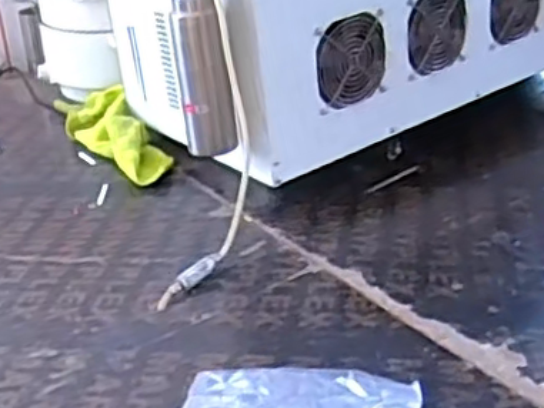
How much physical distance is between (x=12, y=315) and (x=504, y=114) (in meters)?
0.846

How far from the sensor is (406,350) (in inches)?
31.73

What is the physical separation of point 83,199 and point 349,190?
1.179ft

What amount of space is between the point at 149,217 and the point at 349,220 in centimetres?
25.8

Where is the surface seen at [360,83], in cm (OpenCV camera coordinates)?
(11.3, -15.5, 107.5)

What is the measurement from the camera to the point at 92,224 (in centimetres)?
109.3

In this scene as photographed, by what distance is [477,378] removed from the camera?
0.765m

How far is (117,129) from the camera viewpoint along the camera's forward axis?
48.90 inches

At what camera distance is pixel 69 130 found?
4.351 ft

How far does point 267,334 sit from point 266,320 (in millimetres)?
23

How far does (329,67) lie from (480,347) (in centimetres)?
40.2

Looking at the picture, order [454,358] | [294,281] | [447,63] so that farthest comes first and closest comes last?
[447,63]
[294,281]
[454,358]

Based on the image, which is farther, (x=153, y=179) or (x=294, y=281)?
(x=153, y=179)

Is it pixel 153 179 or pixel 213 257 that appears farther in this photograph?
pixel 153 179

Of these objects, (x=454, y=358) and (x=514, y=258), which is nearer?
(x=454, y=358)

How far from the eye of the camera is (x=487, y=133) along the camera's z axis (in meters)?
1.291

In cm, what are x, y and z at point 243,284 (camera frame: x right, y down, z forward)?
(-3.1, 8.7, 93.6)

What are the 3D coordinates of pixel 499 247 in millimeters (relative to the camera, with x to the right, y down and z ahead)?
(258, 48, 967)

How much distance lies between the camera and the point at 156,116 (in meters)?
1.234

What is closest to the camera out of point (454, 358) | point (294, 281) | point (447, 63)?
point (454, 358)

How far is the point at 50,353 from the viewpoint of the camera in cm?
85.9

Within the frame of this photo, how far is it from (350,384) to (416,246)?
0.260m

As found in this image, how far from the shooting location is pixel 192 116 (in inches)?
39.76
